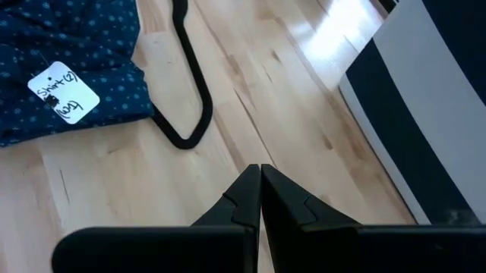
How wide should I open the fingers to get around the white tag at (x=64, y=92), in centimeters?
~3.5 cm

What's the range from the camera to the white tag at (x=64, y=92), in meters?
~0.222 m

